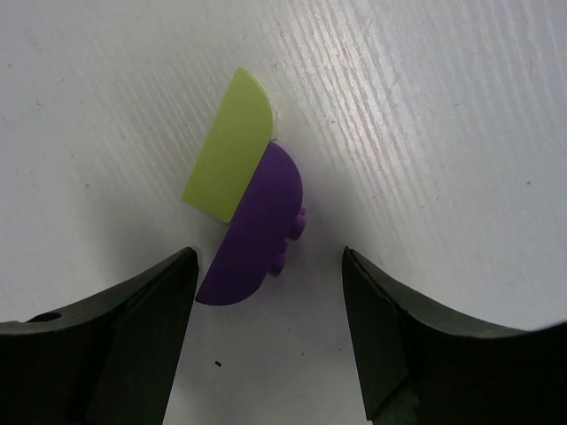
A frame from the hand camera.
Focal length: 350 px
Judging by depth only, is the surface at (193,79) nearer to the viewer than the surface at (302,386)? Answer yes or no.

Yes

farther from camera: the surface at (68,403) than the surface at (398,215)? Answer yes or no.

No

Between the surface at (415,27) and the surface at (137,373), which is at greater depth?

Between the surface at (415,27) and the surface at (137,373), the greater distance from the camera belongs to the surface at (415,27).

Give me the depth of the surface at (522,174).

The depth of the surface at (522,174) is 5.5 in.

distance from the surface at (193,79) to the surface at (398,215)?

Taking depth into account, the surface at (193,79) and the surface at (398,215) are 4.0 in apart.

